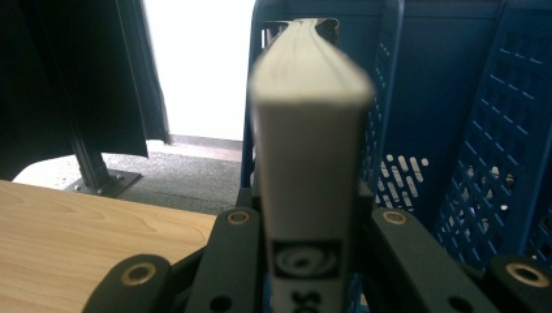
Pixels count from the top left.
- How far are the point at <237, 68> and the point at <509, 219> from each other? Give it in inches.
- 63.7 inches
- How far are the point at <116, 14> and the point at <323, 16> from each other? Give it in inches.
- 51.1 inches
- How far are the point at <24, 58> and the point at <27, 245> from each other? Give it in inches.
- 47.7 inches
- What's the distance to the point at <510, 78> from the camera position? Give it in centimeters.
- 18.6 centimeters
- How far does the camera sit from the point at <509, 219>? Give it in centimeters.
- 17.1 centimeters
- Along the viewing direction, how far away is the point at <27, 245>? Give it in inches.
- 13.8 inches
